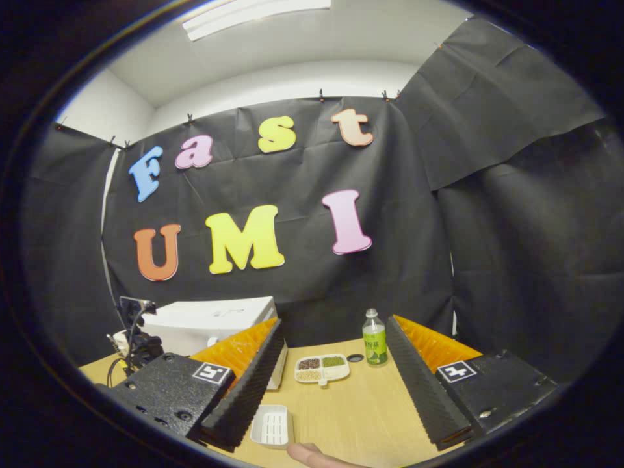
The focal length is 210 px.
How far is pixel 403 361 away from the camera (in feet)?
0.312

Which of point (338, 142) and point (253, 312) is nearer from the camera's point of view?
point (253, 312)

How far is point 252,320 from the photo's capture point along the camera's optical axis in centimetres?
46.2

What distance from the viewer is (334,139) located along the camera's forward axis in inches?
36.72

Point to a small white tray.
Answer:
[272, 425]

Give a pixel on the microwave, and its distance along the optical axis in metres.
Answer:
(208, 323), 0.450 metres

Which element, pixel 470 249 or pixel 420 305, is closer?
pixel 470 249

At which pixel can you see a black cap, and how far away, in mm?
(355, 358), 552 mm

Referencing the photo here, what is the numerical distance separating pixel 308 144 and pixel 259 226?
0.514 m

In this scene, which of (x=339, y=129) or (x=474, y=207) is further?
(x=339, y=129)

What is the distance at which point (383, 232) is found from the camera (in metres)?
0.855

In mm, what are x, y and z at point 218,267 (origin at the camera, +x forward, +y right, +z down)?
(826, -406, 161)

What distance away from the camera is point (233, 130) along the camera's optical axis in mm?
940

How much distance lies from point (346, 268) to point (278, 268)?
278 mm

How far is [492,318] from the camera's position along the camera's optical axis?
1.532 ft

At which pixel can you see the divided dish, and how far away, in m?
(322, 368), 0.510 m

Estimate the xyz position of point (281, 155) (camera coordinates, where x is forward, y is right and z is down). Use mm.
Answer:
(927, -153, -430)

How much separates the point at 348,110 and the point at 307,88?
1.751 ft

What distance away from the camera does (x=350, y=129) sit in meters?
0.933

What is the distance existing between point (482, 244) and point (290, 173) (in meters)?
0.869

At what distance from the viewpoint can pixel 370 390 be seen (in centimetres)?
35.4
